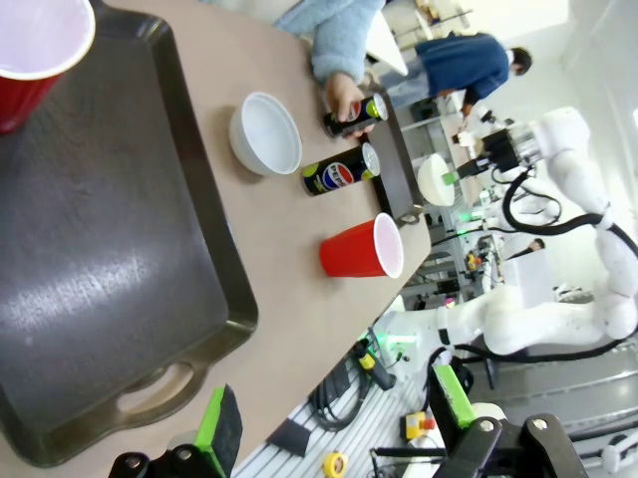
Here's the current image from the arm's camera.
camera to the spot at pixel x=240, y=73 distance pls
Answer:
0.486 m
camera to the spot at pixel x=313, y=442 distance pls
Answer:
0.662 m
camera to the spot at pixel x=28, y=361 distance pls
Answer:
0.195 m
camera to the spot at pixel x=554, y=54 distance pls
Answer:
3.298 m
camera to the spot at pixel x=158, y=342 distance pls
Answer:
0.302 m
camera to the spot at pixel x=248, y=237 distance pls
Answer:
0.436 m
